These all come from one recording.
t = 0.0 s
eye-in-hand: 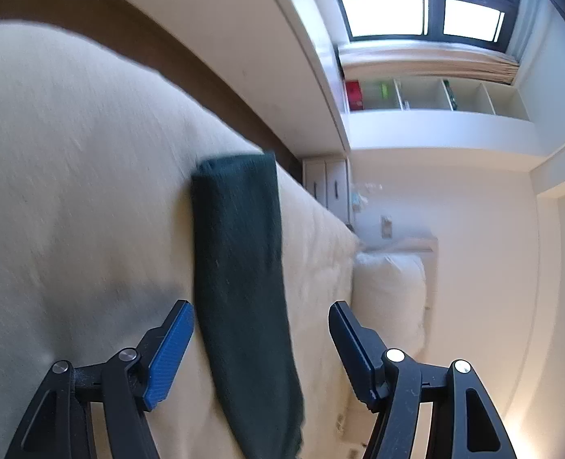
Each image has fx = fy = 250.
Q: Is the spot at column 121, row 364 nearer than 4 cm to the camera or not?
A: no
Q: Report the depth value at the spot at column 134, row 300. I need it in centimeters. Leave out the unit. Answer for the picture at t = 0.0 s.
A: 9.4
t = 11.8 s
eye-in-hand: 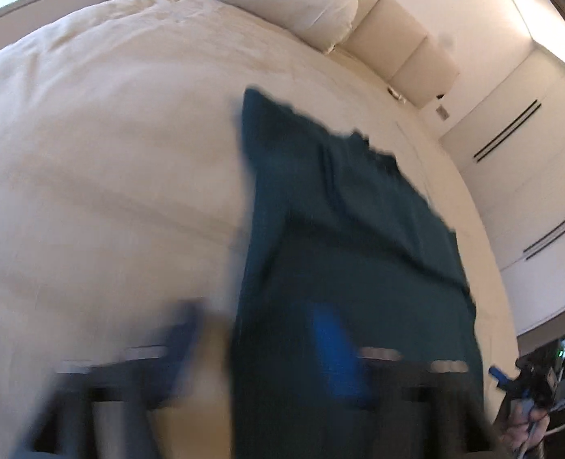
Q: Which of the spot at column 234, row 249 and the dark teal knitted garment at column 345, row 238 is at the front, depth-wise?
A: spot at column 234, row 249
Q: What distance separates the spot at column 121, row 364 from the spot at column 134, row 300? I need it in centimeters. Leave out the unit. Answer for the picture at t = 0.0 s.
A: 4.1
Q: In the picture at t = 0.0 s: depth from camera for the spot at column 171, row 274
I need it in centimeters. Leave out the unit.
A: 11.8
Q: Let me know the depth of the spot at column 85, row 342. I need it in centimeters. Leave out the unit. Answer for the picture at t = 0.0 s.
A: 6.7
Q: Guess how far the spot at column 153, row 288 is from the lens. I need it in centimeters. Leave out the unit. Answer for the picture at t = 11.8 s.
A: 11.6
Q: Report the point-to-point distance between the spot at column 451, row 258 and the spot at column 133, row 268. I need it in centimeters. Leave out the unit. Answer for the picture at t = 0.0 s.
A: 221.2
